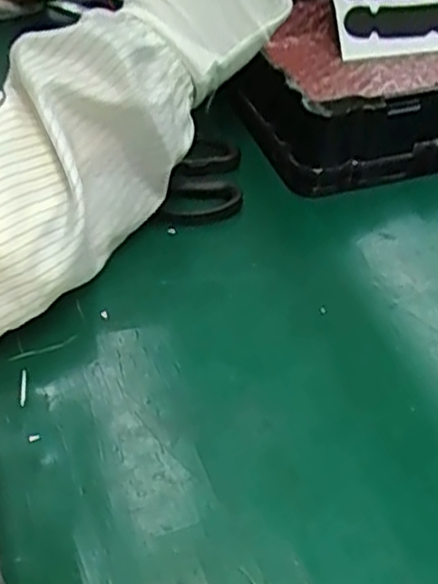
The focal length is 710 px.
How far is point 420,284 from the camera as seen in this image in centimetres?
41.9

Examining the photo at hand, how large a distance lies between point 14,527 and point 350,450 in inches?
6.25

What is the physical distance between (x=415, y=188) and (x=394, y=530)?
0.26 metres

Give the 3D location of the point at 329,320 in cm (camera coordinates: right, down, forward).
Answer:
(6.1, 1.6, 39.4)

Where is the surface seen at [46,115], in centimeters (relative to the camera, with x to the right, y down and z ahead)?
(-8.6, -8.7, 36.1)

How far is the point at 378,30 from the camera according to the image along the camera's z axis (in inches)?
22.14

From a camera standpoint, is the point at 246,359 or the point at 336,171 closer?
the point at 246,359

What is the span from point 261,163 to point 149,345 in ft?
0.57

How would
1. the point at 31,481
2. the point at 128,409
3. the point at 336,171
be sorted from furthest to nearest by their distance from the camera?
the point at 336,171 → the point at 128,409 → the point at 31,481

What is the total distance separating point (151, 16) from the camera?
0.42 metres

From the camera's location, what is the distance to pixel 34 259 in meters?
0.35

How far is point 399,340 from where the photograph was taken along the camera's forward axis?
1.268ft

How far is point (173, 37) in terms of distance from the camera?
420mm

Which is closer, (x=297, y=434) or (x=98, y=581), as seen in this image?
(x=98, y=581)

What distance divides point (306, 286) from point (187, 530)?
169 mm

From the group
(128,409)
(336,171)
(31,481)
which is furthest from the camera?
(336,171)

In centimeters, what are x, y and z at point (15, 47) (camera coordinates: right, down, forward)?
(-10.7, -12.7, 38.2)

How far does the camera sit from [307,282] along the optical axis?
416mm

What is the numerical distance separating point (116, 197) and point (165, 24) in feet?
0.34

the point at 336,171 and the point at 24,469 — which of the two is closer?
the point at 24,469

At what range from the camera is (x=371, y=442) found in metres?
0.34

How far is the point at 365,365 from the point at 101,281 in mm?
156

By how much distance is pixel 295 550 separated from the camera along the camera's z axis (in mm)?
294
